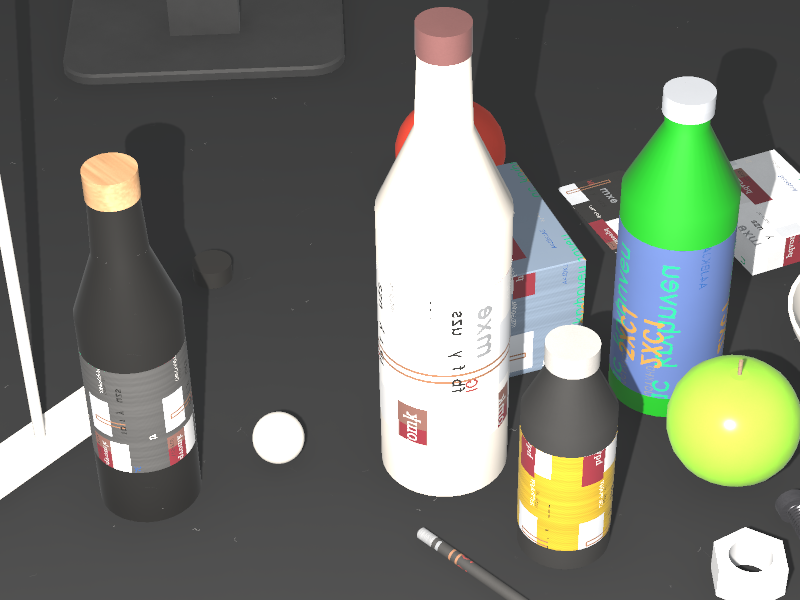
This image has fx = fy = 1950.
The image puts pixel (210,16) at a depth of 153.8 cm.
In terms of distance to the camera, between pixel (35,101) and the bottle at (567,453) the larger belongs to pixel (35,101).
The scene depth at pixel (759,279) is 131.0 cm.
The image puts pixel (250,571) at a depth of 110.9 cm.
From where the picture was taken, pixel (487,274) is about 105.9 cm away.
From the lens, pixel (381,199) is about 105.8 cm away.
Measured point to point, the bottle at (567,453) and pixel (75,593) are 28.9 cm apart.
The distance between the lens and pixel (75,593) is 109.8 cm.
